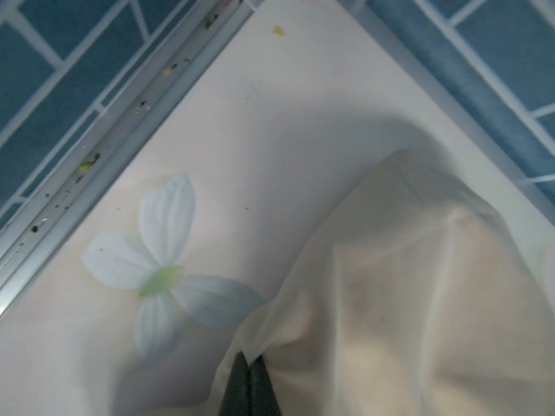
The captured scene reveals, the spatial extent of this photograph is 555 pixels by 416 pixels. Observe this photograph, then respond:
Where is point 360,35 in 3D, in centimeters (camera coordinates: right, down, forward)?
(6.1, -12.2, 19.7)

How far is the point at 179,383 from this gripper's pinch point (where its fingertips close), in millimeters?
93

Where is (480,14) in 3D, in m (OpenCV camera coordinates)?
(0.130, -0.117, 0.181)

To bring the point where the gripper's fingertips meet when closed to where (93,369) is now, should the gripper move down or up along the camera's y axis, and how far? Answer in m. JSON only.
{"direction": "down", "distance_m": 0.040}

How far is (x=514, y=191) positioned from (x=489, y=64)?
0.309 ft

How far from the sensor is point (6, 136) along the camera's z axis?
0.436 ft

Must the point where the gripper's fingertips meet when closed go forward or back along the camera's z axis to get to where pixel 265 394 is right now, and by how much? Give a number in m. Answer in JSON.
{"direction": "back", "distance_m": 0.023}

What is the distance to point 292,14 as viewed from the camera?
0.185m

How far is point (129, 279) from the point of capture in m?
0.140

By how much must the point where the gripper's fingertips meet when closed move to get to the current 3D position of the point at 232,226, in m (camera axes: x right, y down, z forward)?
(-0.019, -0.045, 0.071)

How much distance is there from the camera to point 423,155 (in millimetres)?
199

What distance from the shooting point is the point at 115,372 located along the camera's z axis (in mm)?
134

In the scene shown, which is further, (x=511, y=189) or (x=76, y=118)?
(x=511, y=189)

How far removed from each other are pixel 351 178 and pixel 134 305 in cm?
17.5

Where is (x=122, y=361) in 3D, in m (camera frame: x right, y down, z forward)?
(-0.101, 0.094, 0.135)

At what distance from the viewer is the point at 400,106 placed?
200 millimetres

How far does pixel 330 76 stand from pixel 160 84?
127 millimetres

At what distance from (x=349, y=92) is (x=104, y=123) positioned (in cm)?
18.5

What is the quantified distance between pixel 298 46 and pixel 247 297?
0.576 feet

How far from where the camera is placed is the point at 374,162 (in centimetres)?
19.1

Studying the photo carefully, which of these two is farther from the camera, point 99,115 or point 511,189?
point 511,189

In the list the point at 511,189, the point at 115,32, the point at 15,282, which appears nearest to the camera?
the point at 15,282

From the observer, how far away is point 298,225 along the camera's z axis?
172 millimetres

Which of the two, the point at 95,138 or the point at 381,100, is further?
the point at 381,100

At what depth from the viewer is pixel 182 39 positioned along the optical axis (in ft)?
0.584

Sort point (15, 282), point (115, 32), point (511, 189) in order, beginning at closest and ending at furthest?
1. point (15, 282)
2. point (115, 32)
3. point (511, 189)

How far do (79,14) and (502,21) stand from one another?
0.266 meters
